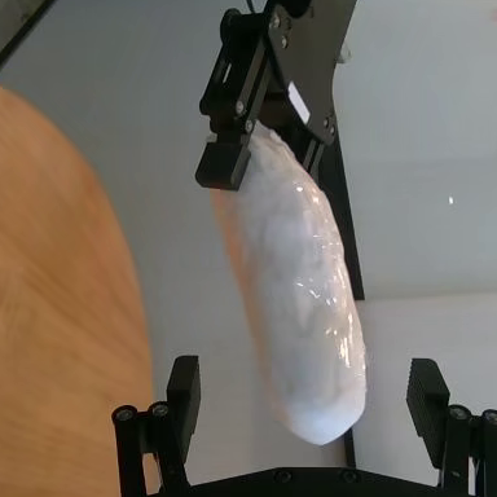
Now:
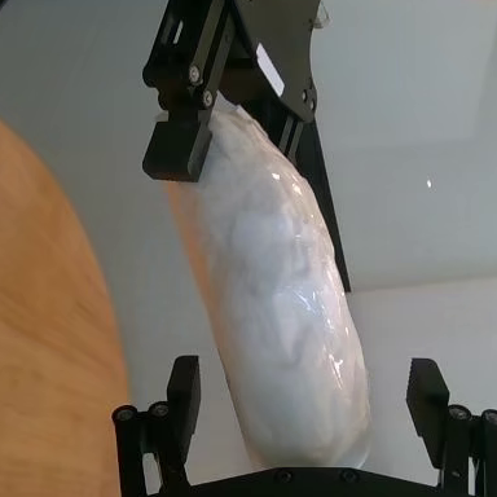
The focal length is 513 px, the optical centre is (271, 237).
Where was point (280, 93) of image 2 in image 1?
[306, 121]
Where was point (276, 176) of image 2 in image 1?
[299, 189]
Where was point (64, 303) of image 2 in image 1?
[101, 293]
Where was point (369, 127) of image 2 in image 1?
[390, 143]
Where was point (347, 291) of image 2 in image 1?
[359, 297]
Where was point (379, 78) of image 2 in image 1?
[403, 96]
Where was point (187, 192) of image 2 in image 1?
[228, 198]
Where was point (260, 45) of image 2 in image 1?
[292, 83]
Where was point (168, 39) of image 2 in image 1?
[220, 78]
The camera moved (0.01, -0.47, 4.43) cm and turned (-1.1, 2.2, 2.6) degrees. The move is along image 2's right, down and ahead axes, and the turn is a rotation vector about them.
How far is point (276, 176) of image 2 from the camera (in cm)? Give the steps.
In image 1: (299, 189)
Lens distortion: small
Corrected for the turn = (299, 189) rotated by (1.1, -2.2, -2.6) degrees = (277, 178)
Disparity in y = 178 - 176 = 2 px, too small to triangulate
Depth ≈ 16.0 cm
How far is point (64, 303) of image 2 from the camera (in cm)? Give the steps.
In image 1: (101, 293)
Lens distortion: small
Corrected for the turn = (101, 293) rotated by (1.1, -2.2, -2.6) degrees = (82, 292)
Disparity in x = 82 - 64 = 18 px
Pixels from centre = 82 - 271 = -189 px
Depth = (focal length × move right - pixels from centre × move ahead) / disparity = (513 × 0.01 - (-189) × 4.43) / 18 = (5.13 - (-837.27)) / 18 = 842.4 / 18 = 46.8 cm
